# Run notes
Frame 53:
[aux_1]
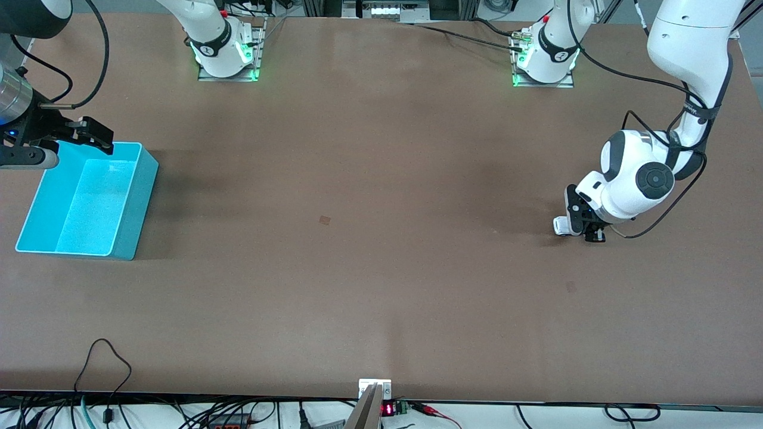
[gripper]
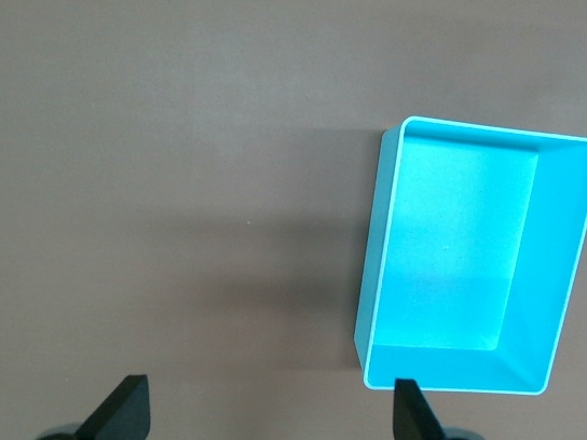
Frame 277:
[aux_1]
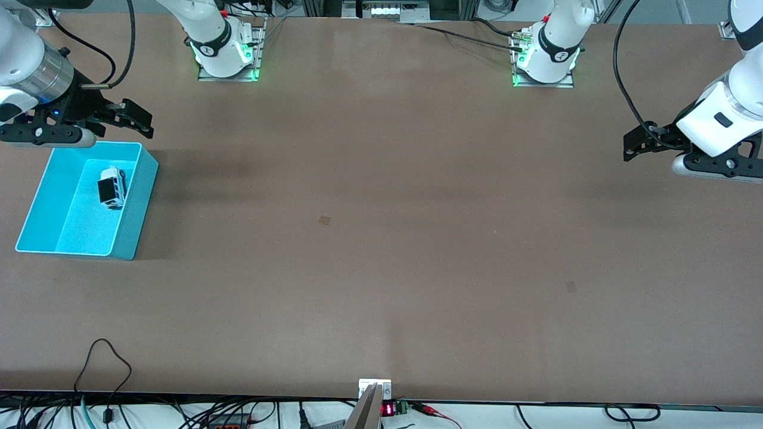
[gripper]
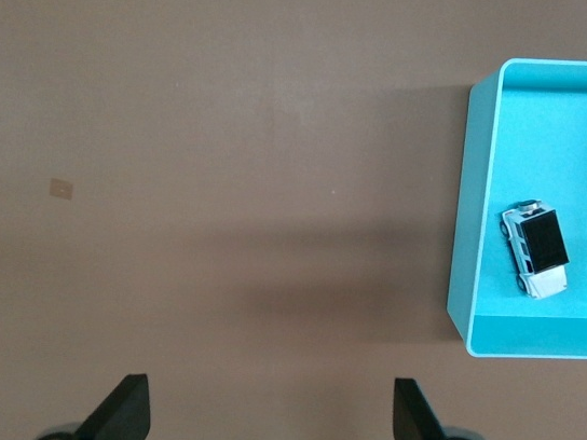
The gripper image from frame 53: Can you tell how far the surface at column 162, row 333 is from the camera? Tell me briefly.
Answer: Close to 0.565 m.
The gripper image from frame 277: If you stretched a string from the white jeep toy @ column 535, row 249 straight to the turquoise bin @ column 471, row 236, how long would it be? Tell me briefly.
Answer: It comes to 0.086 m.
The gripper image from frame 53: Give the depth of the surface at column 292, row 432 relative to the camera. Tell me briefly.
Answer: Roughly 0.605 m.
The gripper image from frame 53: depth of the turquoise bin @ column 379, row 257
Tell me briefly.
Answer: I'd say 0.483 m.
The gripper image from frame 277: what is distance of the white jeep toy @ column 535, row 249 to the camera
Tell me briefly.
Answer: 0.489 m.
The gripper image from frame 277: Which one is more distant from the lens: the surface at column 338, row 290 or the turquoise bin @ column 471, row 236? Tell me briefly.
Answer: Looks like the surface at column 338, row 290.
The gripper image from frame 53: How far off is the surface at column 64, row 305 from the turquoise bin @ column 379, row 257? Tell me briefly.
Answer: Around 0.414 m.
